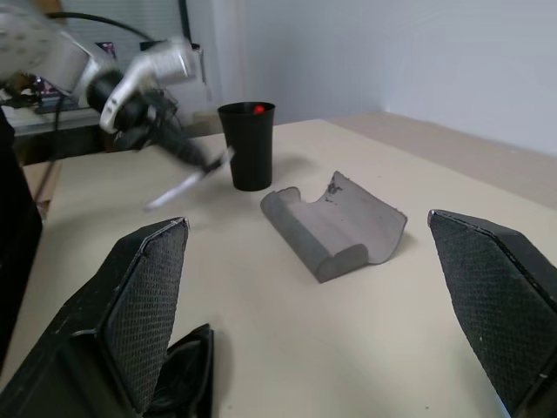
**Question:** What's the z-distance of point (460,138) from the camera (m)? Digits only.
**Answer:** 0.690

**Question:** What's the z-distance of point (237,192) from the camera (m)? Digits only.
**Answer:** 0.504

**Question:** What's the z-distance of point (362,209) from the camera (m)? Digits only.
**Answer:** 0.404

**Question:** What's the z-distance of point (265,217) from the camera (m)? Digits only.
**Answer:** 0.432

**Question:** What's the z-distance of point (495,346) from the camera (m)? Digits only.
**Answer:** 0.070

